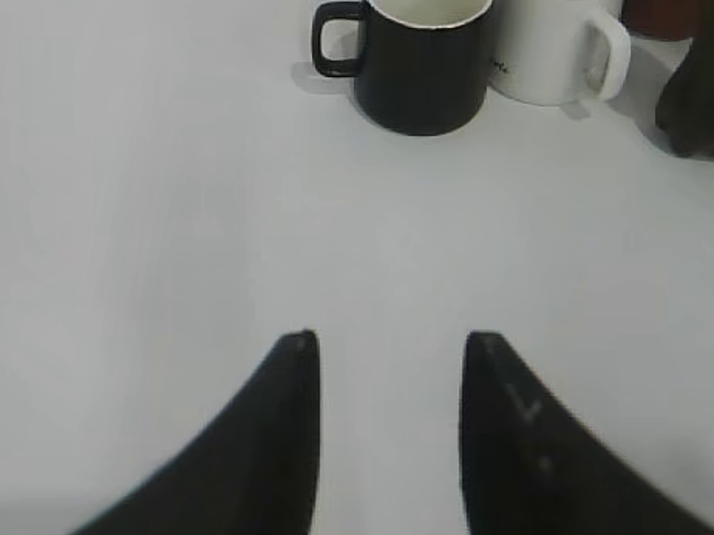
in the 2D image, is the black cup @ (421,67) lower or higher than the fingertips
Higher.
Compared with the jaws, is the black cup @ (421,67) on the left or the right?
Right.
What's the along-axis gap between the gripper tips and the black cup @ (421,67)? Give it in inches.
Approximately 13.8 in.
